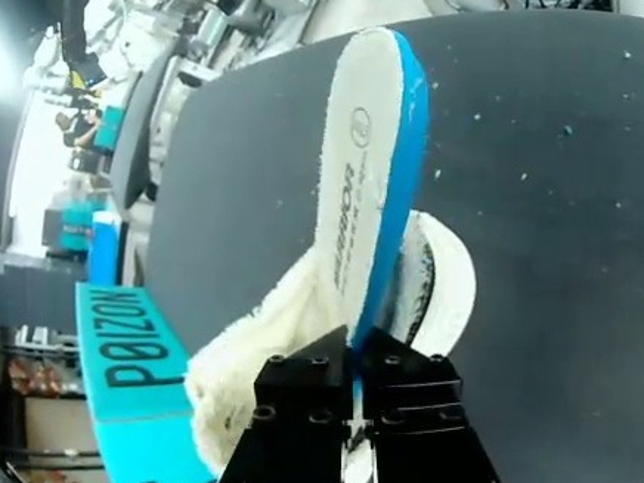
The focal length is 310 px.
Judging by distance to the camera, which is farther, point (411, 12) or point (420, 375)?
point (411, 12)

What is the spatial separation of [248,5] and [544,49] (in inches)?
85.90

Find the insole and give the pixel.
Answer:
[370,158]

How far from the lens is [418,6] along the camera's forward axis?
100.2 cm

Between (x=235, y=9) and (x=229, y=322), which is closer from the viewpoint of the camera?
(x=229, y=322)

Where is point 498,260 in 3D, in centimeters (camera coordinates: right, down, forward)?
(8.7, 1.1, 13.8)

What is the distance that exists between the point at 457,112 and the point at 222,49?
295.9 centimetres

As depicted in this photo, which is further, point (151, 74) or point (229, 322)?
point (151, 74)

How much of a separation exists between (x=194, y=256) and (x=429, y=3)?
0.90 m

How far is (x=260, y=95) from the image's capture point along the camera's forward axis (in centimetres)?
32.0

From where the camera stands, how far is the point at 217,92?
0.42m

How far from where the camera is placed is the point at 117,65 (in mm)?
3103

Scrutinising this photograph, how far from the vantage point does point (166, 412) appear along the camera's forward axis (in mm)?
257

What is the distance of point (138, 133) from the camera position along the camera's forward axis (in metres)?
1.00

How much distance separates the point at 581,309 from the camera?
4.13 inches

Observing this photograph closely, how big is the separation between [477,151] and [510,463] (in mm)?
176

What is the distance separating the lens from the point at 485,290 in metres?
0.14

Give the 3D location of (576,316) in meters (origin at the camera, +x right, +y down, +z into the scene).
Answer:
(0.116, 0.038, 0.106)

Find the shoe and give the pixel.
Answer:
(262, 365)
